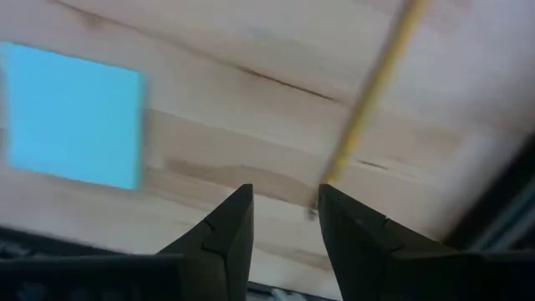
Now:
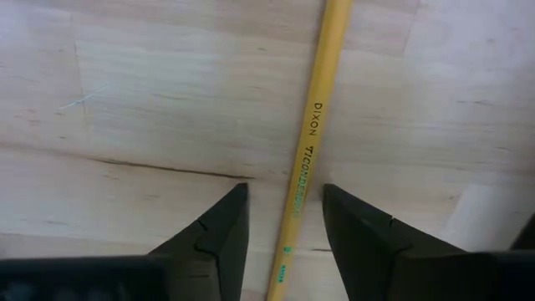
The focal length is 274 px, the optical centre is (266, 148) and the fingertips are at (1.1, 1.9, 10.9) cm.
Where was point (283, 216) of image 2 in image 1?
[347, 132]
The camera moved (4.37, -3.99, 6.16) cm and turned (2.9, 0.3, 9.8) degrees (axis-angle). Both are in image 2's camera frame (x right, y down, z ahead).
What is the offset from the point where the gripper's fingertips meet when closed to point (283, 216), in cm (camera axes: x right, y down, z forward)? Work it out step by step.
In image 1: (347, 132)
Lens distortion: small
Without the rotation = (347, 132) rotated by (-2.9, -0.3, -9.8) degrees = (343, 132)
Parallax in y = 132 - 216 = -84 px
Pixels from centre = 132 - 148 = -16 px
Depth = (focal length · move down - pixels from centre · move ahead) / parallax = (274 · (-3.99) - (-16) · 6.16) / (-84) = (-1093.26 - (-98.56)) / (-84) = -994.7 / (-84) = 11.8 cm
Right of the camera = (x - centre x) · depth / focal length = (283 - 266) · 11.8 / 274 = 0.7 cm
Down from the camera = (y - centre y) · depth / focal length = (216 - 148) · 11.8 / 274 = 2.9 cm
Offset = (right, down, depth) - fingertips = (0.7, 2.9, 11.8) - (1.1, 1.9, 10.9) = (-0.4, 1.0, 0.9) cm
Would closing now pinch that exact spot? maybe
